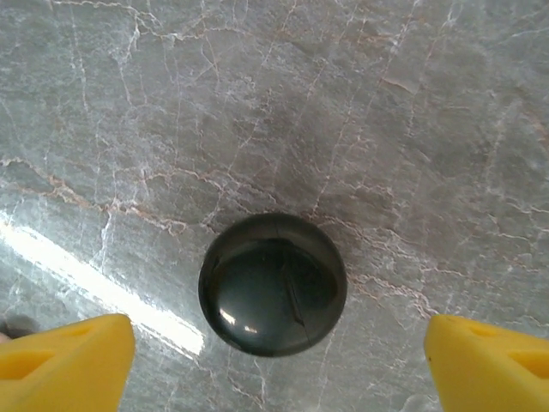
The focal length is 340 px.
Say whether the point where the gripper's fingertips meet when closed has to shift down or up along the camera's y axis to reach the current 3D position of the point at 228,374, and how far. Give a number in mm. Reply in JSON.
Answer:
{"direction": "down", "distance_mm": 33}

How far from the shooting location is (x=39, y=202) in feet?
0.385

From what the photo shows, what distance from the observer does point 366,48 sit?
10.9 cm

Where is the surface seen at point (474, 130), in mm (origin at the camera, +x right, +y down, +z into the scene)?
(68, -25, 115)

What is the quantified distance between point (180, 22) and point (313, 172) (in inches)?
2.54

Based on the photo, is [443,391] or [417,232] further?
[417,232]

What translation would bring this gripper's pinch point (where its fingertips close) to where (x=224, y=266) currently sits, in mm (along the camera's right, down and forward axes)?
(-17, -16, 10)

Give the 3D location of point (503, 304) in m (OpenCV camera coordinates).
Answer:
(0.087, 0.039, 0.129)

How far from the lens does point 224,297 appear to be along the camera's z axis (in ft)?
0.342

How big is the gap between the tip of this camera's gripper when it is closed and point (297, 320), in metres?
0.013

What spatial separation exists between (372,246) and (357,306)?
2.4cm

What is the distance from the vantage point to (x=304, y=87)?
0.111 metres

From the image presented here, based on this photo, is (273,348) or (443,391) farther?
(273,348)

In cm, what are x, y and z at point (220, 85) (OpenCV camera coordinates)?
(-1.9, -3.9, 11.0)

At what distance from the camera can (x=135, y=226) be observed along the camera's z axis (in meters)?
0.120

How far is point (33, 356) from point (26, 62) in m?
0.091

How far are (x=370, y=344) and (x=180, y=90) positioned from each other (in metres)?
0.117

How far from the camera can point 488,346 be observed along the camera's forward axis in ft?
0.232

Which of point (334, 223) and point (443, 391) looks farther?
point (334, 223)

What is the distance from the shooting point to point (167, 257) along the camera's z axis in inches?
4.81

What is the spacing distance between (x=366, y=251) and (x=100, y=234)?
0.317 feet

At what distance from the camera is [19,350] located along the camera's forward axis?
0.071 meters

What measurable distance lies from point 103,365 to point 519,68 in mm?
151

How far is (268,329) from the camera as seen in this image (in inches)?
4.14

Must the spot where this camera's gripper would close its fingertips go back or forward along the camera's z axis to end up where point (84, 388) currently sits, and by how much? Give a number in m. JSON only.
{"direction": "back", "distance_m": 0.021}
